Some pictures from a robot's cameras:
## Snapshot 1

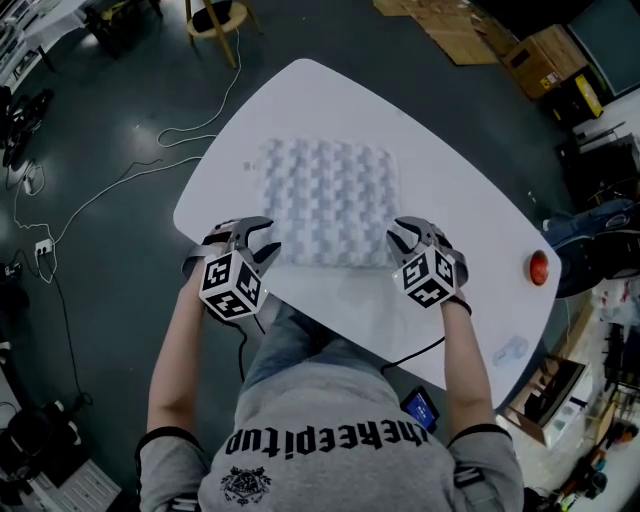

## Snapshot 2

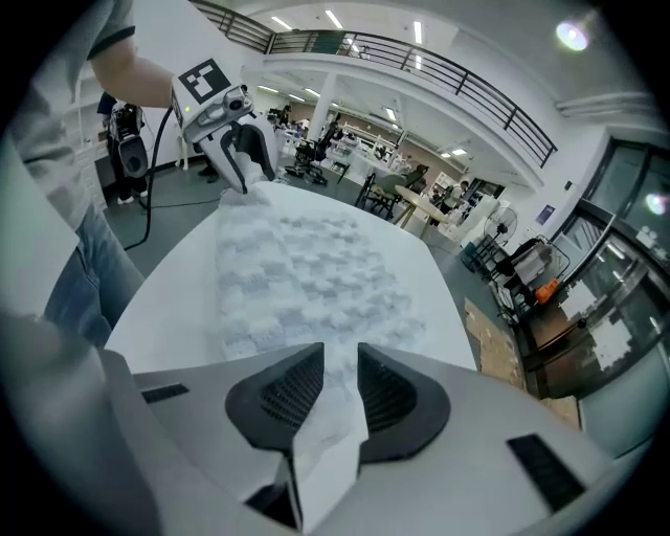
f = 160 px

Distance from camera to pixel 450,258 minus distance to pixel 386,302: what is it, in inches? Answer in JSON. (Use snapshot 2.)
{"estimate_in": 97.0}
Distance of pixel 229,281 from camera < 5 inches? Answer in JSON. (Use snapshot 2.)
{"estimate": false}
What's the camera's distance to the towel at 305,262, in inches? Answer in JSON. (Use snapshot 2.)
{"estimate_in": 9.9}
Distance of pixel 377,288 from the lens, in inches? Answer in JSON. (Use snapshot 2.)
{"estimate_in": 10.8}
